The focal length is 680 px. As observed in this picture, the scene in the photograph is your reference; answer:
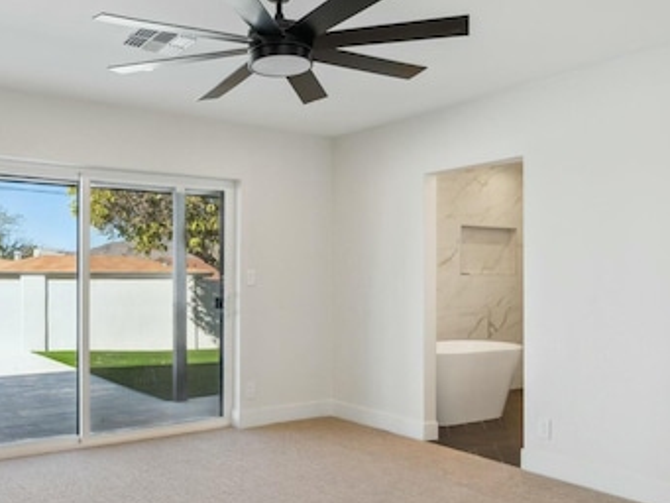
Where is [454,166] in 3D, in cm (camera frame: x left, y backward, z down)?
(-84, -496, -60)

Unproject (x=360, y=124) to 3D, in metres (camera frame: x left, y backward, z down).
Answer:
(-0.19, -5.56, -1.01)

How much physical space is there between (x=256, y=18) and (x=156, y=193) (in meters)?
2.91

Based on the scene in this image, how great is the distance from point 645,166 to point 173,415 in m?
3.68

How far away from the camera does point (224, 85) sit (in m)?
3.31

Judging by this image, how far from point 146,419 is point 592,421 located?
123 inches

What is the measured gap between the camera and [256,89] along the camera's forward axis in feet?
14.7

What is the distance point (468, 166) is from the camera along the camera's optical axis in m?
4.89

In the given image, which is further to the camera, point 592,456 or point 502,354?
point 502,354

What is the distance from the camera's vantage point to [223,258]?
550 cm

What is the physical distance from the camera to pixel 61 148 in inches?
182

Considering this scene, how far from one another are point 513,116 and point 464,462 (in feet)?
7.44

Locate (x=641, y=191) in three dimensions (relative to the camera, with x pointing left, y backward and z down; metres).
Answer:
(-1.65, -3.89, -0.32)

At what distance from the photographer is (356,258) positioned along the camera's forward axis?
5820 mm

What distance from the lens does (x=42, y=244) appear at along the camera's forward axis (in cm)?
463

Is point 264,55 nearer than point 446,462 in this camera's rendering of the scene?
Yes

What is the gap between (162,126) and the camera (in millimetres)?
5090

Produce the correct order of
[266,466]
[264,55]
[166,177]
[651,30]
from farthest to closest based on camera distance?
[166,177] > [266,466] > [651,30] > [264,55]

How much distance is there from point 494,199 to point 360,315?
2.32 meters

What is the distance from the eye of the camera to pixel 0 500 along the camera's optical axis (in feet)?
11.6

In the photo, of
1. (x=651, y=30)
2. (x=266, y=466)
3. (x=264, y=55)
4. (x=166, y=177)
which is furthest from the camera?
(x=166, y=177)

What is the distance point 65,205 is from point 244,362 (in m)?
1.84
